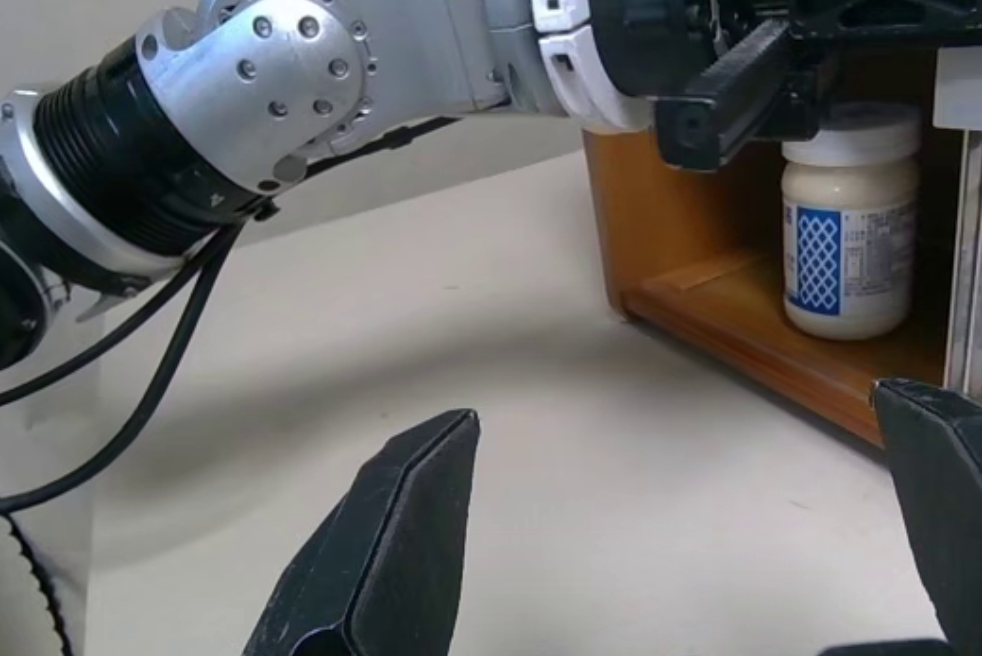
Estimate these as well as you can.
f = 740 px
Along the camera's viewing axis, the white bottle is 26.8 centimeters out.
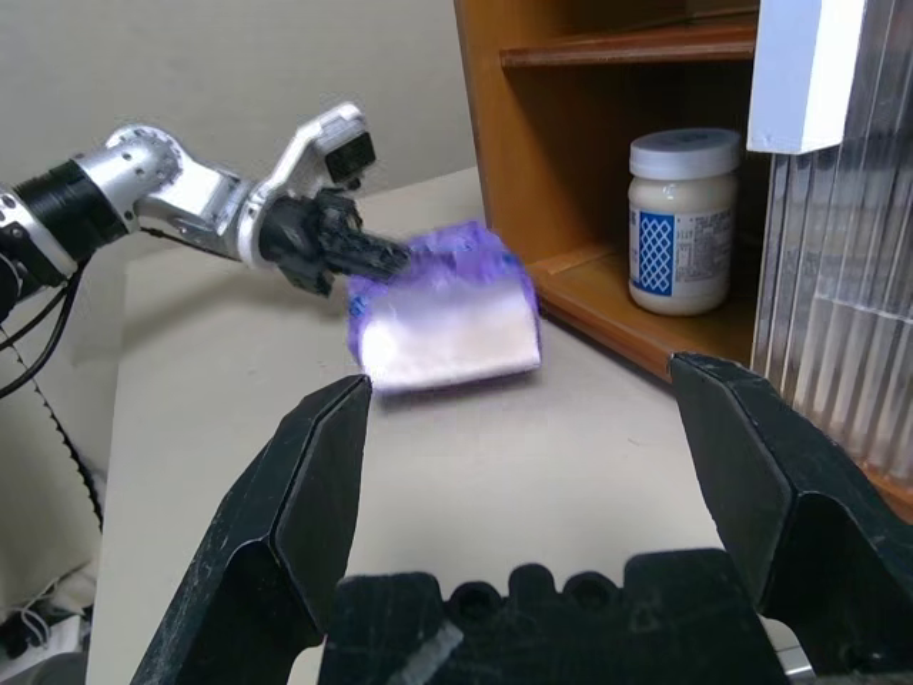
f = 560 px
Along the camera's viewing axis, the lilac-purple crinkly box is 26.6 centimeters out.
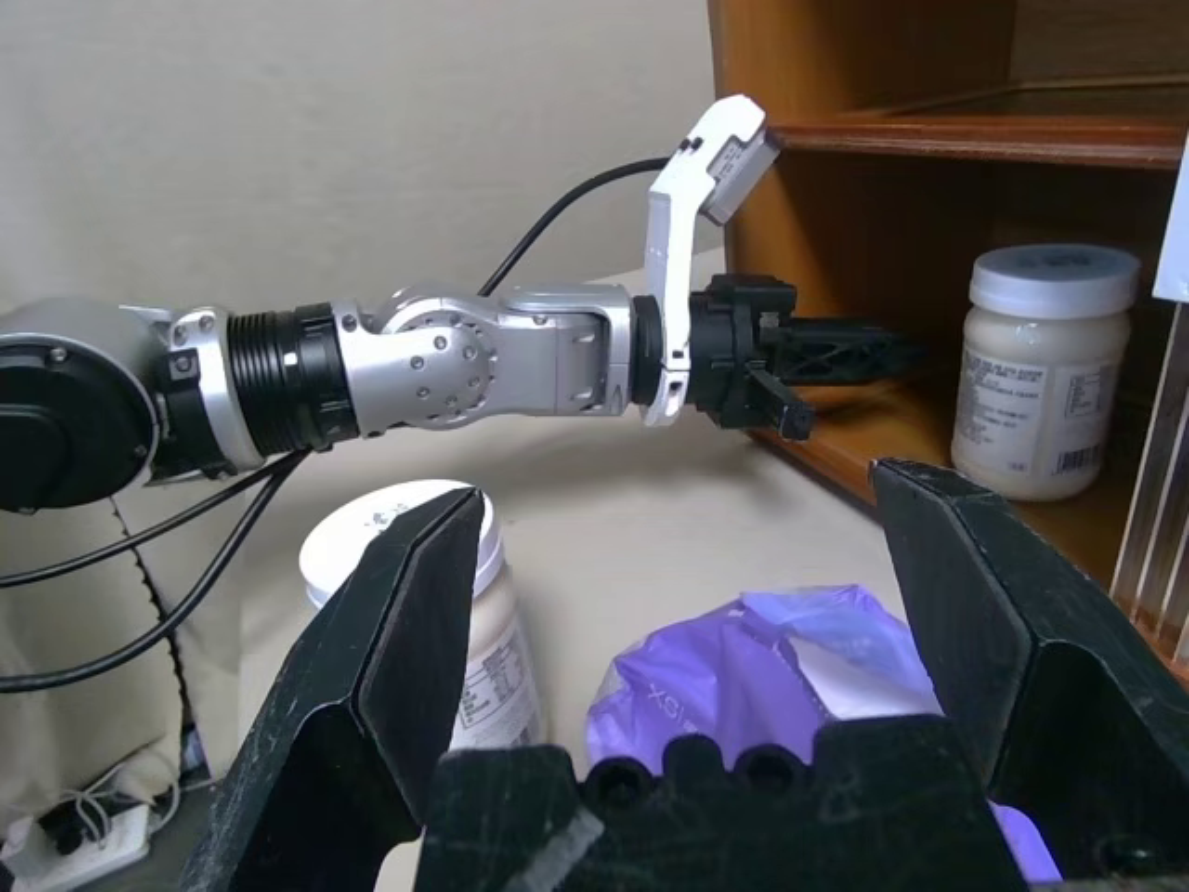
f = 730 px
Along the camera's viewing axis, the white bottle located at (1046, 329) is 24.5 centimeters out.
